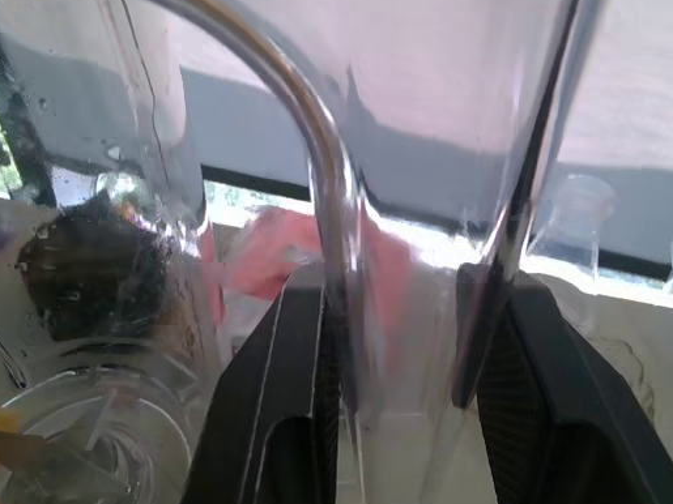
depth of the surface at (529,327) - 70 mm
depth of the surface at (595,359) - 67 mm
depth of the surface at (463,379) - 79 mm
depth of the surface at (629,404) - 63 mm
